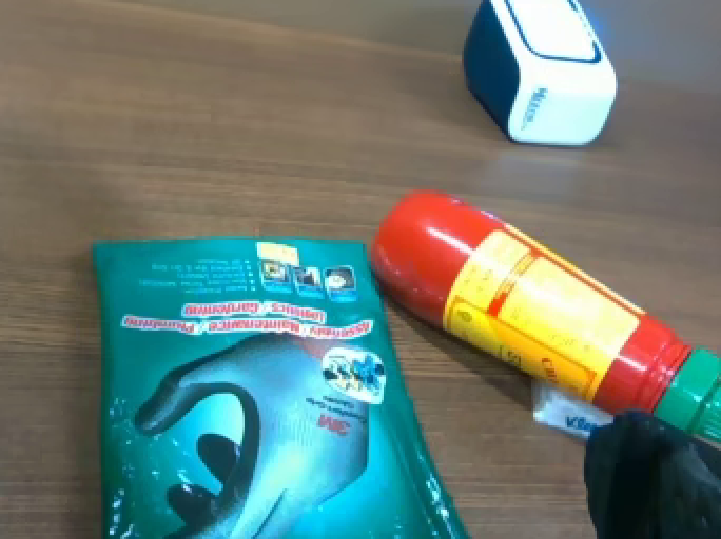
Input: Want the printed label at pixel (528, 310) farther from the image centre? Push it from which side, right or left?
Output: left
Input: If the printed label at pixel (528, 310) tows the glove packet at pixel (270, 476) behind it, which way is the pair heading in the image, right or left?
Output: right
Input: From the camera's view, which side of the glove packet at pixel (270, 476) should I push, left or right, to slide it away from the white barcode scanner at pixel (538, 66)?
Output: right
Input: Would shoving the white barcode scanner at pixel (538, 66) leftward bring it closer to the middle of the picture?
Output: yes
Input: In a Cartesian frame with y pointing up over the image, would subtracting the y of the white barcode scanner at pixel (538, 66) from the y of the printed label at pixel (528, 310) give a negative or positive number?
Output: negative
